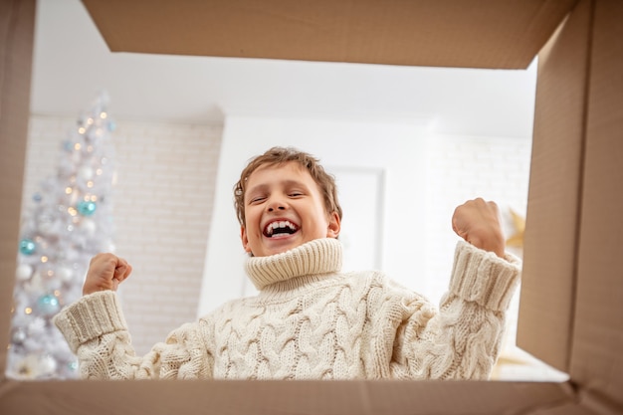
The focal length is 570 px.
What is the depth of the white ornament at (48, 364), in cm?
286.7
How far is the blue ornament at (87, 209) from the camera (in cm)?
305.7
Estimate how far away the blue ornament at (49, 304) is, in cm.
287.0
